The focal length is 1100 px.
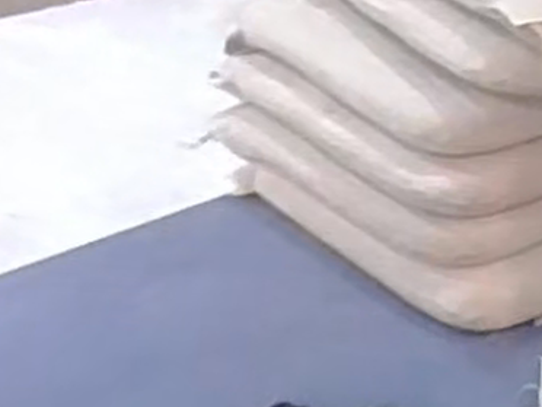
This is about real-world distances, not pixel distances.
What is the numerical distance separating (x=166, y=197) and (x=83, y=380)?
748mm

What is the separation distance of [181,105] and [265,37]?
2.772ft

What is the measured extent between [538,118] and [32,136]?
1.304 metres

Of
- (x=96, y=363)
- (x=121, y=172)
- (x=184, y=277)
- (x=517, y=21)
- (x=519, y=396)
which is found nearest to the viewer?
(x=517, y=21)

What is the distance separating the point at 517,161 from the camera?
1.034 meters

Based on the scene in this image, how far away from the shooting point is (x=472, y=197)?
1066 mm

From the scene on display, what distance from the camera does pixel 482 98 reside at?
1.010 meters

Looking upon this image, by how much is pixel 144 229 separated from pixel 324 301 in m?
0.283

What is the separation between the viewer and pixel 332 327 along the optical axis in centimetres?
115.4

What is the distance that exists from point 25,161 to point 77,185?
155mm

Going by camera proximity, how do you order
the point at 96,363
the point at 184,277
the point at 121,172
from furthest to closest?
1. the point at 121,172
2. the point at 184,277
3. the point at 96,363

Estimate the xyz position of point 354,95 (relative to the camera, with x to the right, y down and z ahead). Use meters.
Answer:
(0.089, -0.115, 1.181)

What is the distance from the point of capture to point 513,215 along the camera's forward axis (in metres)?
1.059

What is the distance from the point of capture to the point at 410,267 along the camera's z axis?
1159mm

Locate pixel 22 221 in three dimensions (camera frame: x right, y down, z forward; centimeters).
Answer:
(-38.7, 2.8, 184.0)

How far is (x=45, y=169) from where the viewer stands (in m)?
1.992

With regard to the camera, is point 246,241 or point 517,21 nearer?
point 517,21

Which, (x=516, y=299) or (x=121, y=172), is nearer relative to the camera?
(x=516, y=299)

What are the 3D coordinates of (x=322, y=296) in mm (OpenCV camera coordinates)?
(56, 101, 1207)

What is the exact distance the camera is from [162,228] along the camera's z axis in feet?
4.558

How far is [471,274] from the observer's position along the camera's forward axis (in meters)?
1.104

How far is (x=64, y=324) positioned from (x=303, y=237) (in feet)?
0.958
